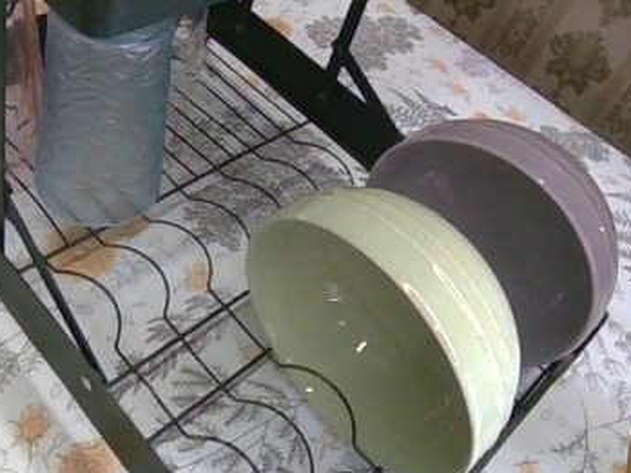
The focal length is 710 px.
**Horizontally speaking, does the grey tumbler at [107, 125] need to move left or right to be in the middle of the image?**
right

**Relative to the photo, should the lilac bowl at [523, 225] be pushed down or up so it arrives at the grey tumbler at [107, 125]?**
up

**As the image shows it, is the grey tumbler at [107, 125] left or right of the lilac bowl at [523, 225]?**
left

**Given that the cream-green bowl at [396, 334] won't move, must the grey tumbler at [107, 125] go left or right to reach it?**
right

**To get to the cream-green bowl at [396, 334], does the grey tumbler at [107, 125] need to travel up or down in the frame?**
down

